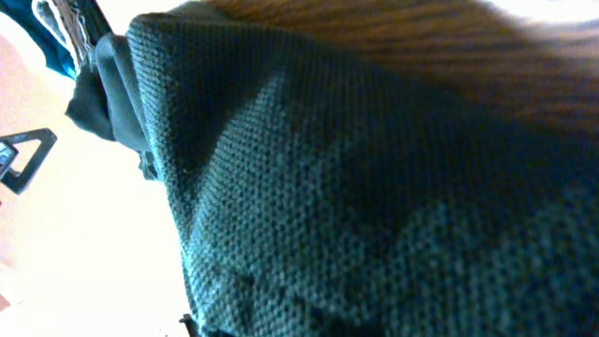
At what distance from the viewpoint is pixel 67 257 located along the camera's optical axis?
2.799 feet

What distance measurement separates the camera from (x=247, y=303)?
6.3cm

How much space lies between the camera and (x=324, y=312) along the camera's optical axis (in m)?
0.057

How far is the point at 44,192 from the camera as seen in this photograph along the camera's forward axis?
0.781 meters

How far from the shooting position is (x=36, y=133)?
31.6 cm

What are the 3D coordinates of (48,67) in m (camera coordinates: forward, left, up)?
(0.474, 0.392, 0.158)

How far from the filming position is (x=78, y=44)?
44.9 centimetres

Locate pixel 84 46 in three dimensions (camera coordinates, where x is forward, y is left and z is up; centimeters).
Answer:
(45.7, 32.2, 18.5)

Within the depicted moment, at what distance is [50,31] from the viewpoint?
444 mm

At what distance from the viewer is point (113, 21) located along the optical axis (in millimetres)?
379

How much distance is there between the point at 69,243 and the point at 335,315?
3.376 ft

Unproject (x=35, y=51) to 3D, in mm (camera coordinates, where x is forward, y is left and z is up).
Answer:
(466, 405, 181)

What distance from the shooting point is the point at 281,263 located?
2.43 inches
